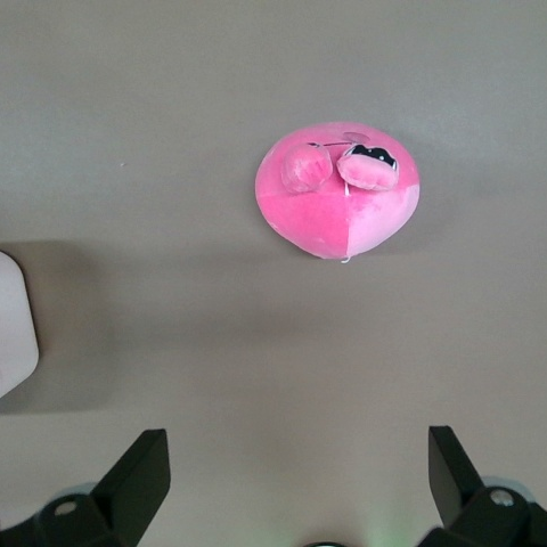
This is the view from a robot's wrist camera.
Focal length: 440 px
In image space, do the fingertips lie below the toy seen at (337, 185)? yes
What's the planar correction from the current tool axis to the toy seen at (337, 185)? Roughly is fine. 1 in right, 5 in up
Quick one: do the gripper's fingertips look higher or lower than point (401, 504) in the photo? higher
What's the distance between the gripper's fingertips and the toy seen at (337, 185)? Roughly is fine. 12 in
